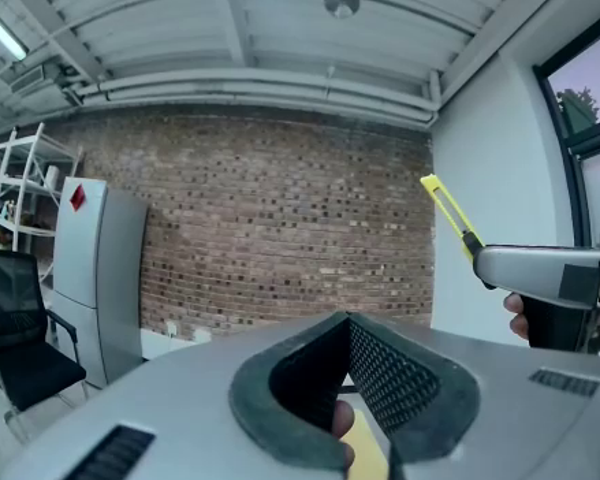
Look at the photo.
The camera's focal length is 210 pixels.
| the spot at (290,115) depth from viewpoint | 1.68 m. |
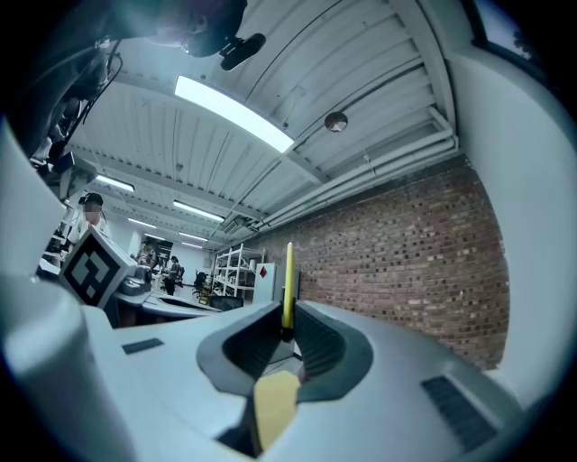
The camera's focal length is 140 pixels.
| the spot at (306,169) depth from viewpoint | 1.69 m. |
